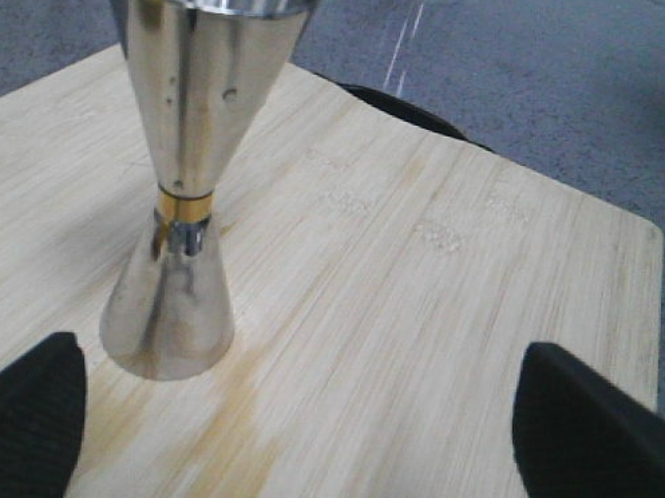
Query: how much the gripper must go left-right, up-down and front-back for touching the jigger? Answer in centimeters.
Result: left 1.8 / up 5.6 / forward 3.0
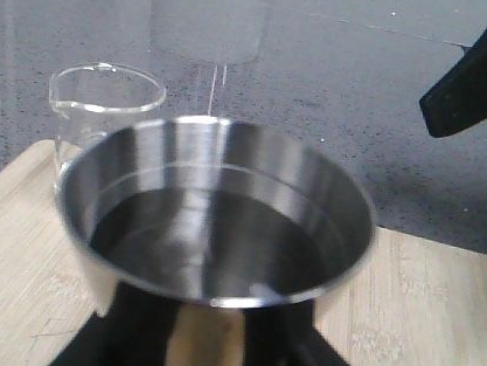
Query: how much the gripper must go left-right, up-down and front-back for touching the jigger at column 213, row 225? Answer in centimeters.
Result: right 0.3 / up 2.1 / forward 1.0
